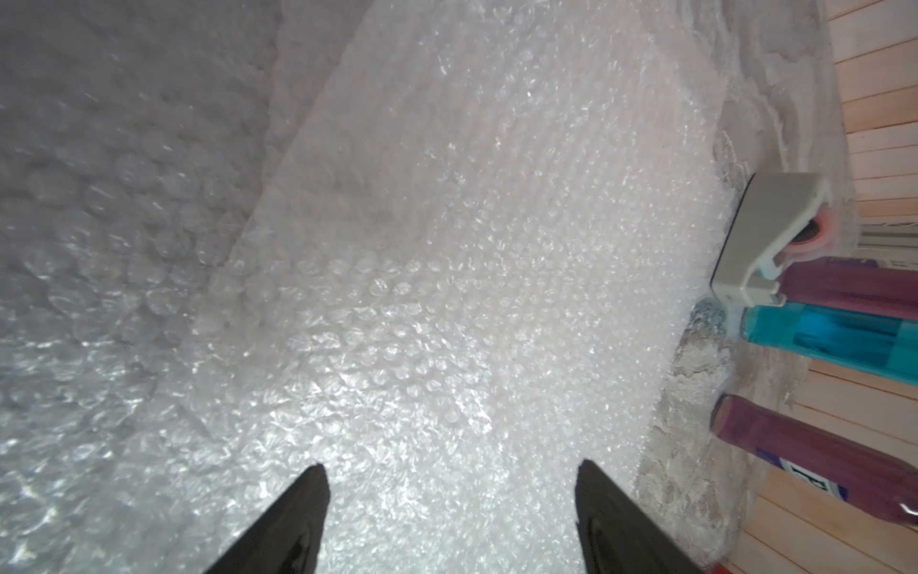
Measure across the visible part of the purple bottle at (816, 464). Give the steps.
Actual size ≈ 5.2 cm
Edges: (809, 483), (829, 433)
Size in the image = √((829 − 809)² + (483 − 433)²) = 54 px
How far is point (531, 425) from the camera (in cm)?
21.6
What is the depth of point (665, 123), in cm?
22.8
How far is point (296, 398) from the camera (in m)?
0.137
